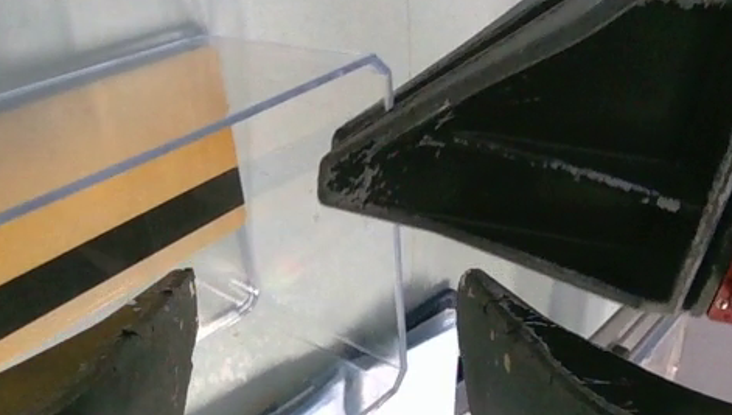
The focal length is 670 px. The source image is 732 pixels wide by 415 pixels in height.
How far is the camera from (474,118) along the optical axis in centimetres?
14.1

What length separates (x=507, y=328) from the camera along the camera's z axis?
0.111 metres

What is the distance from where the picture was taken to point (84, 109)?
16.0 centimetres

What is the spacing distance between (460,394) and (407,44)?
0.173 meters

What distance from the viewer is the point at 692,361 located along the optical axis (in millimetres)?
744

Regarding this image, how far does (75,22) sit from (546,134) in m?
0.110

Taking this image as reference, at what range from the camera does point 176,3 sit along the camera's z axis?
0.565 ft

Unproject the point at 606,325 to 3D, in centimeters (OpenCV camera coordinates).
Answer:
(18.4, 9.1, 52.4)

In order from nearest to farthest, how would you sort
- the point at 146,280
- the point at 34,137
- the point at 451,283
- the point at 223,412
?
the point at 34,137 < the point at 146,280 < the point at 223,412 < the point at 451,283

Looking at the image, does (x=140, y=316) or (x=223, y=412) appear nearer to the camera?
(x=140, y=316)

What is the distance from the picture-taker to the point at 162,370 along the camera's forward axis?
0.119 m

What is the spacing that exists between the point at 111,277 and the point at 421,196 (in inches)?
3.45

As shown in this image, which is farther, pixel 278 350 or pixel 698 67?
pixel 278 350

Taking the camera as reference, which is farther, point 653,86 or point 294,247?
point 294,247

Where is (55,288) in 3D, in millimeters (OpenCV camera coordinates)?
(-79, 21, 165)

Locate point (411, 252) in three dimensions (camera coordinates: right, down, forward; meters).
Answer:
(0.019, 0.019, 0.289)

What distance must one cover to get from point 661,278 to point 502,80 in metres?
0.051

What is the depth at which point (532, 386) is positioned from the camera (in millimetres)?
98

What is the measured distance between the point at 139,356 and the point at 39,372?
0.018 metres

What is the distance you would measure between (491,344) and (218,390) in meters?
0.128

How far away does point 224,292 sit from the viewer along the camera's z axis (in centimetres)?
21.2

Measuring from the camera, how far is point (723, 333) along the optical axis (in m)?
0.711

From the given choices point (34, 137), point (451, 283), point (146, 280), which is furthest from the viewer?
point (451, 283)
